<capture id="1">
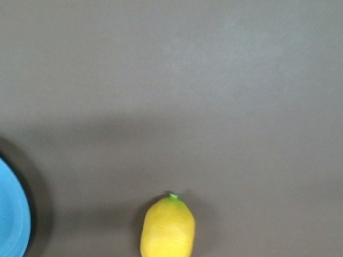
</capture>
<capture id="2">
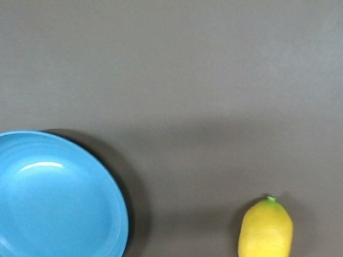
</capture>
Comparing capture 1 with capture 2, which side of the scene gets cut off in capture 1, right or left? left
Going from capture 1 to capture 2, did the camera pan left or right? left
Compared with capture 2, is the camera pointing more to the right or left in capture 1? right
